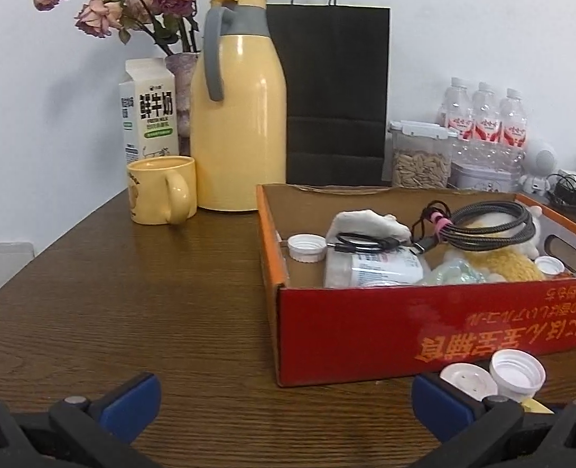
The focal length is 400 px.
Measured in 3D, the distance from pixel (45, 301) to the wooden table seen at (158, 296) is 0.12 m.
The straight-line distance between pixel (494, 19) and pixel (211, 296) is 0.77 m.
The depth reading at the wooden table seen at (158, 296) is 0.33 m.
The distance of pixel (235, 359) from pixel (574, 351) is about 0.27 m.
